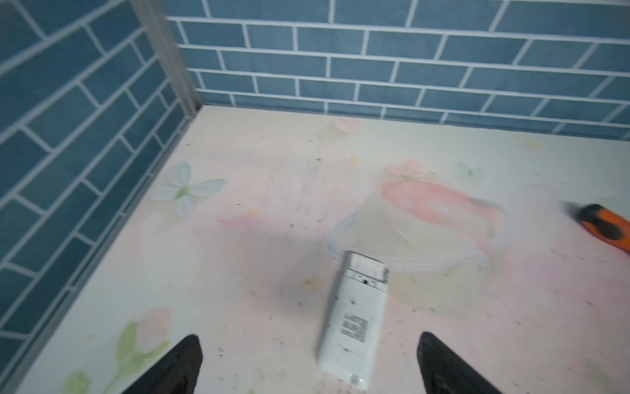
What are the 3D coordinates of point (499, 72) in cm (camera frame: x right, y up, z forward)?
(34.1, 23.5, 38.9)

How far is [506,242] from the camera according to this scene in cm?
30.7

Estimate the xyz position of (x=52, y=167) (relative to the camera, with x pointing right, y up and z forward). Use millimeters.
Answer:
(-331, 60, 287)

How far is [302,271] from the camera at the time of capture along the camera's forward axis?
0.289m

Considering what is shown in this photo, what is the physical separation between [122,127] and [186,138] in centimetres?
9.7

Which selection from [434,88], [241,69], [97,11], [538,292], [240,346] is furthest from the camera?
[241,69]

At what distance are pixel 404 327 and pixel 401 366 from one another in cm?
3.7

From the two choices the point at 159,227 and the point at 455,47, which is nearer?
the point at 159,227

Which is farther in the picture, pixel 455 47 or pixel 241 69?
pixel 241 69

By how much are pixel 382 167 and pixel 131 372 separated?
424 millimetres

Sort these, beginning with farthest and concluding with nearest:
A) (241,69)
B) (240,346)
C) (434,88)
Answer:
(241,69)
(434,88)
(240,346)

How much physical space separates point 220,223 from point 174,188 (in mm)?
111

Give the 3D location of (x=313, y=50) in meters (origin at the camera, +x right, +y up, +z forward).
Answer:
(0.013, 0.287, 0.411)

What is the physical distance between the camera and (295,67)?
44.0cm

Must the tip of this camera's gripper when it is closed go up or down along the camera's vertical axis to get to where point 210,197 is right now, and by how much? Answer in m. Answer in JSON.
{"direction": "up", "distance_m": 0.078}

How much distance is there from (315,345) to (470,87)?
49.7 centimetres

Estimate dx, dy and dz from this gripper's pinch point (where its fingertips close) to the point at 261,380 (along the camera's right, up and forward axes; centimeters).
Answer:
(-4.6, -10.9, 13.5)

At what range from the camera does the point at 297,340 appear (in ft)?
0.815

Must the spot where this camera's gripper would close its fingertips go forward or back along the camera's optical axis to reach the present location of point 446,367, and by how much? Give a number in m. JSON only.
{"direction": "back", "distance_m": 0.023}

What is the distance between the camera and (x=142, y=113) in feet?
1.362

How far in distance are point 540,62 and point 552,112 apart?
0.369ft

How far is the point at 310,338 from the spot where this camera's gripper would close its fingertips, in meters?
0.173

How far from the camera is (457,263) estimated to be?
0.956 feet

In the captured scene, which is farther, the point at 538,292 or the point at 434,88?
the point at 434,88

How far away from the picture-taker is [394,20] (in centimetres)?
35.7

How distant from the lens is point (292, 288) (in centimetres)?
27.8

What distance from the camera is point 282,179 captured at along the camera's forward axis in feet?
1.229
